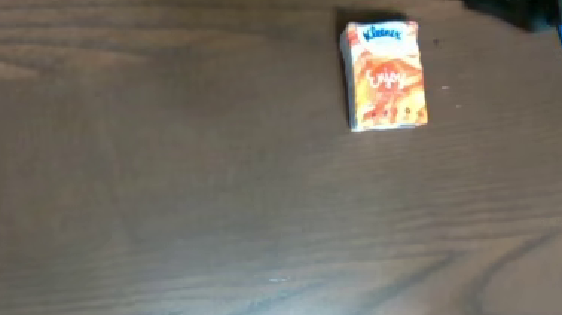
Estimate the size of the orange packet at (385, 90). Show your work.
Actual size ≈ 7.4 cm
Endpoints: (377, 23), (390, 127)
Size in pixels = √((390 - 377)² + (127 - 23)²) = 105 px
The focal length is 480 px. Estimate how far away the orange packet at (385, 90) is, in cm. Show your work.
Depth = focal length · actual size / size in pixels = 480 · 7.4 / 105 = 33.8 cm
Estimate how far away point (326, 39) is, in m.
0.36
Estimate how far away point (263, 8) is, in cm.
35.2
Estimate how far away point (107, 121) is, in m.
0.34
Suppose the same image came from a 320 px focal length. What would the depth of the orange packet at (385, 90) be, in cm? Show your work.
Depth = focal length · actual size / size in pixels = 320 · 7.4 / 105 = 22.6 cm
